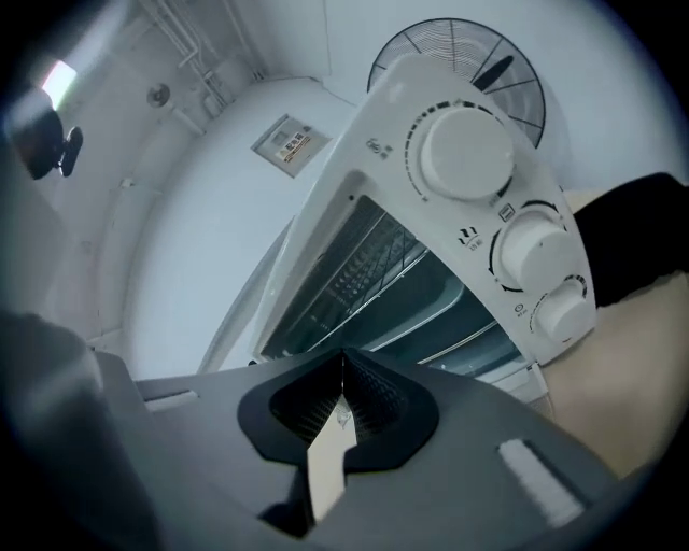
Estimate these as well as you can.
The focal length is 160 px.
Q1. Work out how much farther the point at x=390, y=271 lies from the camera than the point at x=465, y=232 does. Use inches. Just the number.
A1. 11.6

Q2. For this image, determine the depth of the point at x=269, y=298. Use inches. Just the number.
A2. 5.8

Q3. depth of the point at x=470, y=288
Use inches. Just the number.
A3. 3.5

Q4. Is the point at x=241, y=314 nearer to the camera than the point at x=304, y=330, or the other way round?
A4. point at x=304, y=330

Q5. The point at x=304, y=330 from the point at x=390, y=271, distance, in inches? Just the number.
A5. 9.2

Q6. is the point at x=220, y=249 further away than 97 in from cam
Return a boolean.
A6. False

